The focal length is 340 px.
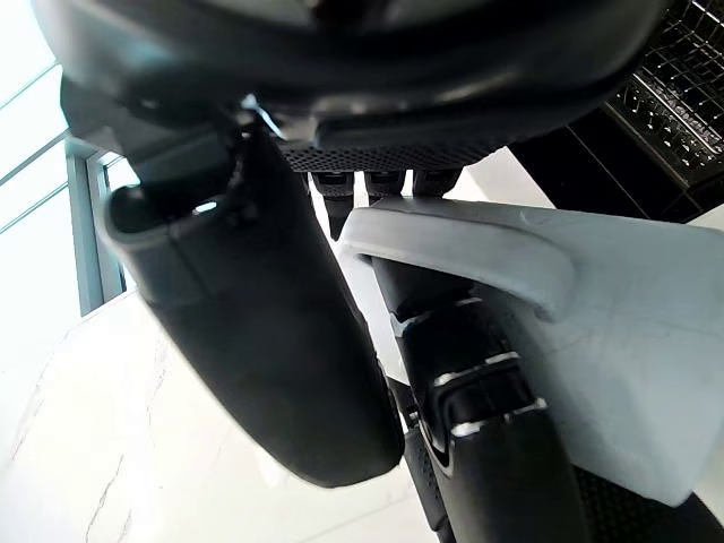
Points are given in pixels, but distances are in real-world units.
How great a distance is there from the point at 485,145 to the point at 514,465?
58 mm

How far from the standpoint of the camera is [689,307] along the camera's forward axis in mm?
75

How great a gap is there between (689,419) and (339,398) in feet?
0.239

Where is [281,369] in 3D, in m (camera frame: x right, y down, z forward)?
(-0.016, 0.017, 0.064)

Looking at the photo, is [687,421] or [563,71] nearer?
[563,71]

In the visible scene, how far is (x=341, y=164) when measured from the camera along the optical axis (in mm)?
75

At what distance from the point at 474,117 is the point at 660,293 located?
0.206 feet

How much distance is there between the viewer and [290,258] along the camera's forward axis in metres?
0.057

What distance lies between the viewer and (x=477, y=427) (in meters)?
0.065

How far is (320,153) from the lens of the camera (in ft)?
0.236

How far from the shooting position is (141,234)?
0.165 ft

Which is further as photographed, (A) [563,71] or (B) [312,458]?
(B) [312,458]

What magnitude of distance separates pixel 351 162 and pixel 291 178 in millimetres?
21

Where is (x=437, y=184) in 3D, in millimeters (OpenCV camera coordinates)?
(21, -28, 102)

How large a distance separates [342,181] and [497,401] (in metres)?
0.079

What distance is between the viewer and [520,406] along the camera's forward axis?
0.210 ft

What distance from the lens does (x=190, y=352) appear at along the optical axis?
0.198 ft

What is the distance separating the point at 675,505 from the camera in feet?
0.221

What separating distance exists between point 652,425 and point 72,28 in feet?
0.381

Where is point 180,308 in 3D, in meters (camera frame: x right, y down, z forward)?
(-0.030, 0.005, 0.056)
